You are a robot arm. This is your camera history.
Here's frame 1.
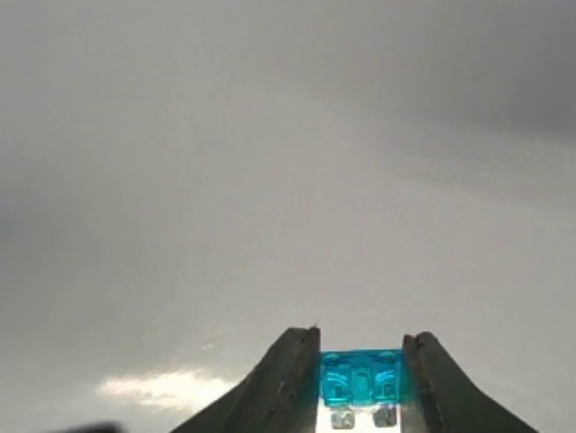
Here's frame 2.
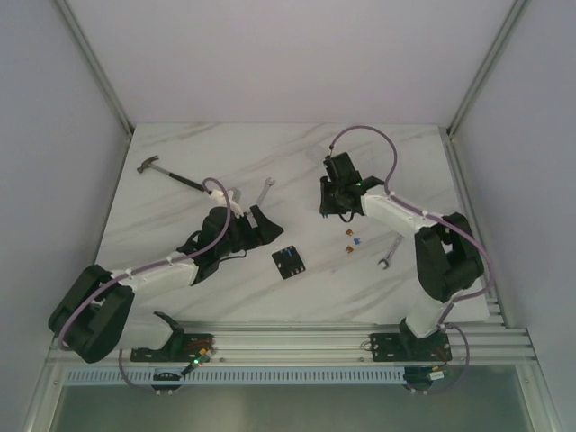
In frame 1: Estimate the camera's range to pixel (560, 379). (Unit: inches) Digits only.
8.0

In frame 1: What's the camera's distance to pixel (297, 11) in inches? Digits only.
8.0

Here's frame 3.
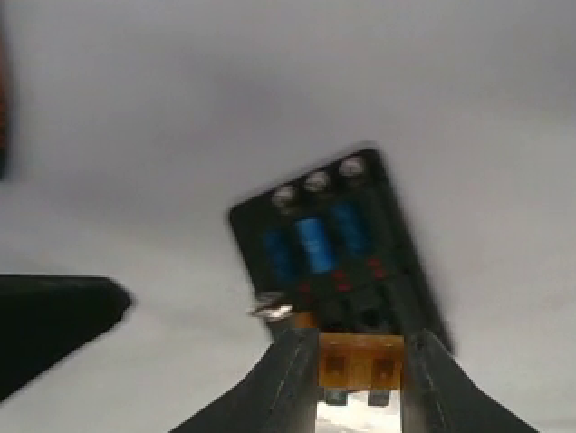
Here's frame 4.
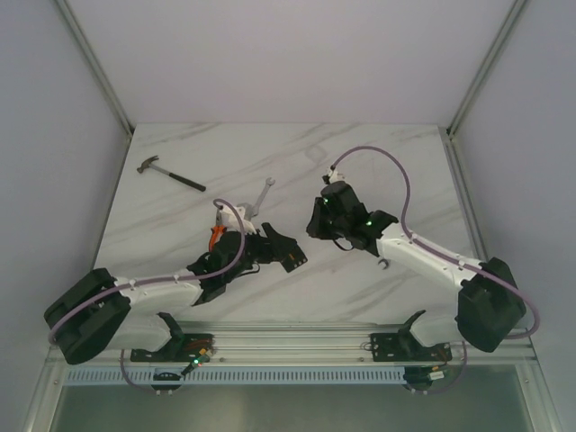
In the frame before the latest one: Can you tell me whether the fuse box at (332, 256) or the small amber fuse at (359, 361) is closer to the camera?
small amber fuse

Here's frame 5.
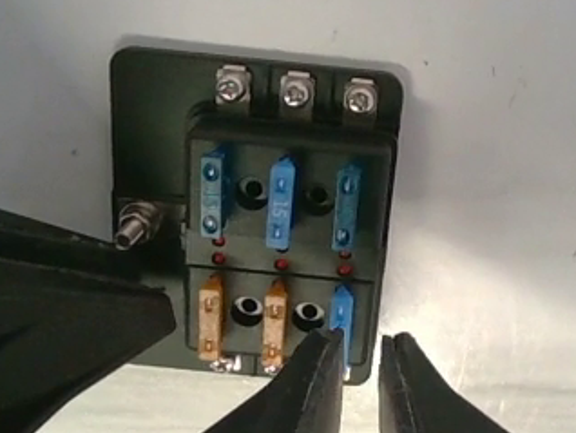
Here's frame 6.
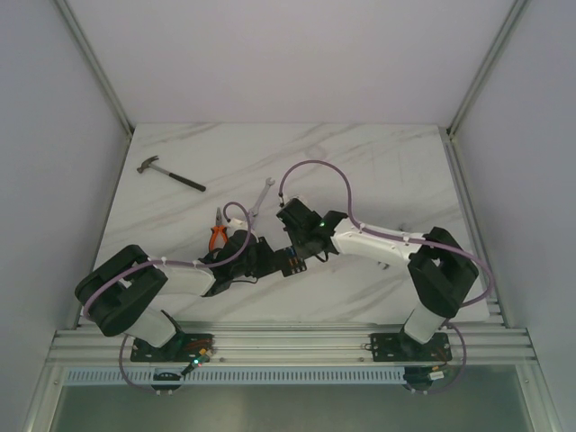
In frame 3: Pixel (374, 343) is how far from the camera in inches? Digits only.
5.6

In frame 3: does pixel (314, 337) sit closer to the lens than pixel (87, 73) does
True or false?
true

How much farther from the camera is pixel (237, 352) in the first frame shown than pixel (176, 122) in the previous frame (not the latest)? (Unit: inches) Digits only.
2.1

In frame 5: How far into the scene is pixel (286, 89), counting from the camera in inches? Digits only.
7.0

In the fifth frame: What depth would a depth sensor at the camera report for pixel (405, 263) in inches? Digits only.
7.5

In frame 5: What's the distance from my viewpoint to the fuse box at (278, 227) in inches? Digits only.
6.7

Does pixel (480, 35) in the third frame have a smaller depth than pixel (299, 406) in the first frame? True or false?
false

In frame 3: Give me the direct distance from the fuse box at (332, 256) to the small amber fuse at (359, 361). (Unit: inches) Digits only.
4.3

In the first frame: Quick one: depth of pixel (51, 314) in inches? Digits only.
10.0

